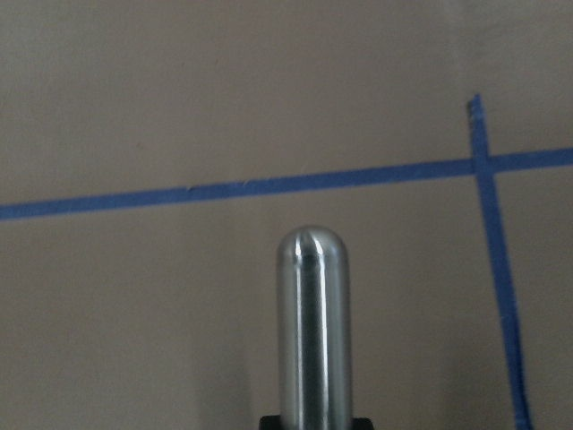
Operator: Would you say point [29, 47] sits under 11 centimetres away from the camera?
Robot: Nope.
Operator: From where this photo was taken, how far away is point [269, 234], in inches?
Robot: Depth: 8.7 inches.
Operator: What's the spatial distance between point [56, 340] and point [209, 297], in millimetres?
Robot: I'd say 91 millimetres.
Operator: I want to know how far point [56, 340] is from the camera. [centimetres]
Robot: 23.1 centimetres or so.
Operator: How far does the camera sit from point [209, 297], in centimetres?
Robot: Point [209, 297] sits about 22.3 centimetres away.
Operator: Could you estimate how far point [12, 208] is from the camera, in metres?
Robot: Close to 0.239 metres.
